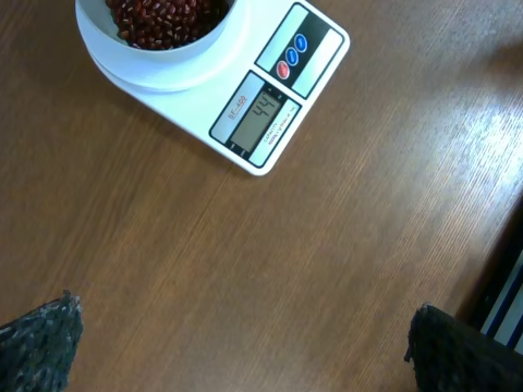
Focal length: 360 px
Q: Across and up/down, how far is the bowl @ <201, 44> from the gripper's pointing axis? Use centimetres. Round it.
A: 4 centimetres left and 6 centimetres up
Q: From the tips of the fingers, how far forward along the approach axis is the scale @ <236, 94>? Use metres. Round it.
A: 0.24 metres
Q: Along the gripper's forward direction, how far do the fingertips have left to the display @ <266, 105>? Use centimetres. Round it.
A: 24 centimetres
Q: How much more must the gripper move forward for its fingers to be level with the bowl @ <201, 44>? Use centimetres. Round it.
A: 20 centimetres
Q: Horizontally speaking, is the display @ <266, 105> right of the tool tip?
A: Yes
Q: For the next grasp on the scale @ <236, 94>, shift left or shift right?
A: Left
